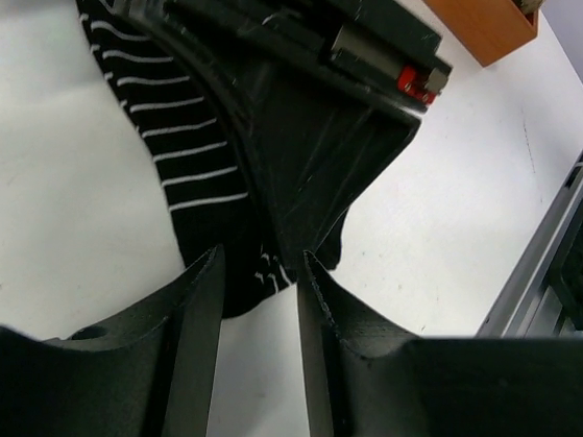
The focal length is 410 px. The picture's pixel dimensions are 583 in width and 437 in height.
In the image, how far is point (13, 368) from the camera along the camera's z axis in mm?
33

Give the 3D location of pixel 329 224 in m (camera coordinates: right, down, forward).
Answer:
(0.015, 0.003, 0.167)

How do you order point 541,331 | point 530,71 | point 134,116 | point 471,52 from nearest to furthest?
1. point 134,116
2. point 541,331
3. point 471,52
4. point 530,71

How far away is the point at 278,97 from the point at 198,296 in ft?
0.216

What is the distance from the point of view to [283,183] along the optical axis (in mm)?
146

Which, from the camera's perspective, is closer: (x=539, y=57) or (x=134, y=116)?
(x=134, y=116)

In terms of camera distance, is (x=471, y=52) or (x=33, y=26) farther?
(x=471, y=52)

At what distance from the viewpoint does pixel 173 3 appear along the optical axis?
0.301 feet

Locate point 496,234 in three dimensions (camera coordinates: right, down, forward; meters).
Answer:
(0.156, 0.012, 0.314)

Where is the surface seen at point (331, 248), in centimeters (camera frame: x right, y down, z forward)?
(1.9, 1.5, 19.9)

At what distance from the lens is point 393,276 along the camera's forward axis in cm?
23.5

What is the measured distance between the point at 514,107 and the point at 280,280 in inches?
13.27

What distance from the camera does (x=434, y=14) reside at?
35.5 centimetres

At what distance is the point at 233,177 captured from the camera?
184mm

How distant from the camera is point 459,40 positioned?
1.205 feet

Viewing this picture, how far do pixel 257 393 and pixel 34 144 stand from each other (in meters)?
0.130

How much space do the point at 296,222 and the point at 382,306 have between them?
92mm

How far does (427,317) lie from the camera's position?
24.2cm

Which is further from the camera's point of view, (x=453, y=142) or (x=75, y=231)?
(x=453, y=142)

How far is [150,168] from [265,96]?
2.82 inches

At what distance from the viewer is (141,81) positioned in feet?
0.564

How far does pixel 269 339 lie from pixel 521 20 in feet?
1.101

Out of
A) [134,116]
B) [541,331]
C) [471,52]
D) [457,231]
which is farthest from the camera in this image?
[471,52]
